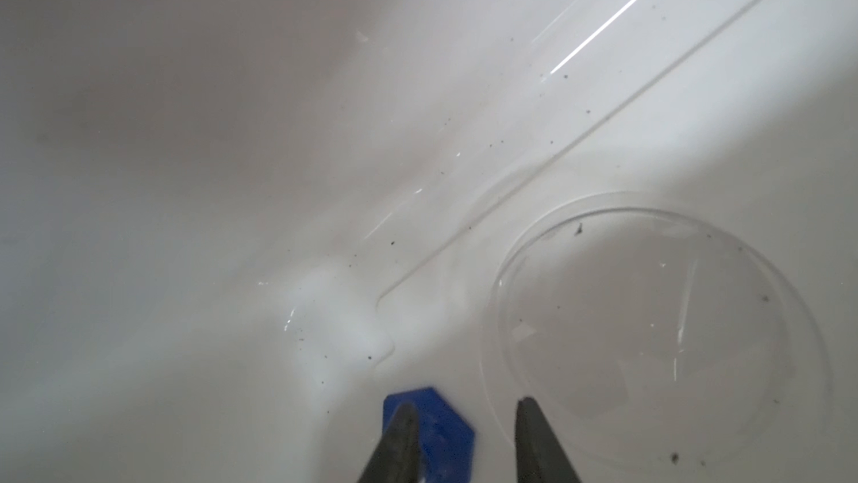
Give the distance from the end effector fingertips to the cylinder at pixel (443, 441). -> roughly 64 millimetres
